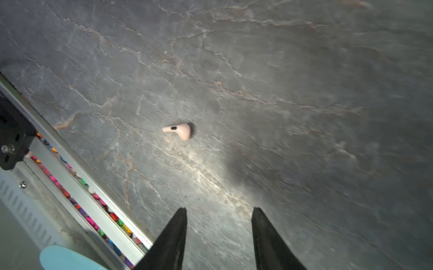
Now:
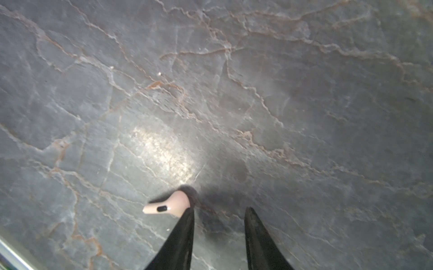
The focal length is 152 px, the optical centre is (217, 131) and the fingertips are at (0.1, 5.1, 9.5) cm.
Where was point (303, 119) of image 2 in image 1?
[253, 69]
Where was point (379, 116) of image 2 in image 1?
[303, 62]
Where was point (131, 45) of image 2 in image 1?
[149, 37]
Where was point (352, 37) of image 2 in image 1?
[281, 13]
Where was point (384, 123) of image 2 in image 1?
[307, 66]
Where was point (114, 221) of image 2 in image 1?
[141, 146]
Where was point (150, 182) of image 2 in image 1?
[161, 119]
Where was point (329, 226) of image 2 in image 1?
[276, 140]
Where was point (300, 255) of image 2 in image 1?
[257, 162]
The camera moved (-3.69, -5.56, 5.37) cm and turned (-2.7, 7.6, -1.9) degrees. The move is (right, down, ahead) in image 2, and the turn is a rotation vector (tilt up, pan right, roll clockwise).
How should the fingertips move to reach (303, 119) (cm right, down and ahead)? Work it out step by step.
Same point in image 1: (253, 69)
Lens distortion: small
Without the rotation = (253, 69) rotated by (2.7, -7.6, 1.9) degrees = (235, 63)
Disparity in x = 235 − 303 = -68 px
Pixels from centre = 235 − 217 = 18 px
Depth = (focal length × move right − pixels from centre × move ahead) / disparity = (152 × (-3.69) − 18 × 5.37) / (-68) = (-560.88 − 96.66) / (-68) = -657.54 / (-68) = 9.7 cm
Right of the camera = (x − centre x) × depth / focal length = (303 − 217) × 9.7 / 152 = 5.5 cm
Down from the camera = (y − centre y) × depth / focal length = (119 − 131) × 9.7 / 152 = -0.8 cm
Offset = (right, down, depth) − fingertips = (5.5, -0.8, 9.7) − (0.1, 5.1, 9.5) = (5.4, -5.9, 0.2) cm
Would closing now pinch that exact spot? no
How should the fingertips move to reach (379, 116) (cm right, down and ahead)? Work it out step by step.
Same point in image 1: (303, 62)
Lens distortion: small
Without the rotation = (303, 62) rotated by (2.7, -7.6, 1.9) degrees = (282, 60)
Disparity in x = 282 − 379 = -97 px
Pixels from centre = 282 − 217 = 65 px
Depth = (focal length × move right − pixels from centre × move ahead) / disparity = (152 × (-3.69) − 65 × 5.37) / (-97) = (-560.88 − 349.05) / (-97) = -909.93 / (-97) = 9.4 cm
Right of the camera = (x − centre x) × depth / focal length = (379 − 217) × 9.4 / 152 = 10.0 cm
Down from the camera = (y − centre y) × depth / focal length = (116 − 131) × 9.4 / 152 = -0.9 cm
Offset = (right, down, depth) − fingertips = (10.0, -0.9, 9.4) − (0.1, 5.1, 9.5) = (9.9, -6.0, -0.1) cm
Would closing now pinch that exact spot? no
